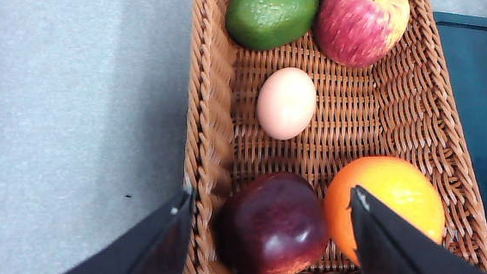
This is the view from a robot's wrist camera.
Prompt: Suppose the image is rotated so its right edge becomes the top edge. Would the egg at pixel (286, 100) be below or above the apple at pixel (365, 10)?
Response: Below.

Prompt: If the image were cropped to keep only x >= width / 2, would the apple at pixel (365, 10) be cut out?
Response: No.

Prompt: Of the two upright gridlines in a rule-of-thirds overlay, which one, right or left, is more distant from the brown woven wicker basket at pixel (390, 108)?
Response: Left.

